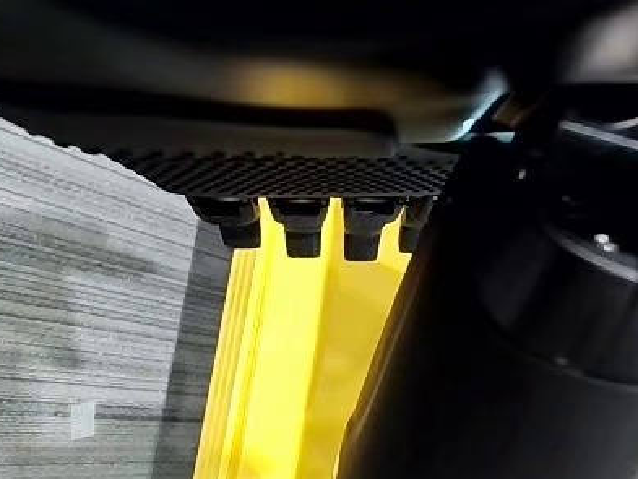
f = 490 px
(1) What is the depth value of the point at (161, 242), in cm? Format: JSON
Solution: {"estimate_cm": 64.3}
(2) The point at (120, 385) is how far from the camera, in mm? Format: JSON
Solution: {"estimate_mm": 594}
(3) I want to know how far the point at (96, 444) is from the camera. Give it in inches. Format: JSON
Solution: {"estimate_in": 22.5}
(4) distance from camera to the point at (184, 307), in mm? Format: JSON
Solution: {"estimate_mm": 654}
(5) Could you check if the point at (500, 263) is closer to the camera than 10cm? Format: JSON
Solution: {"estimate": true}
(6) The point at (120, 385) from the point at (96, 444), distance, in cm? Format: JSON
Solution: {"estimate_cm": 7.2}
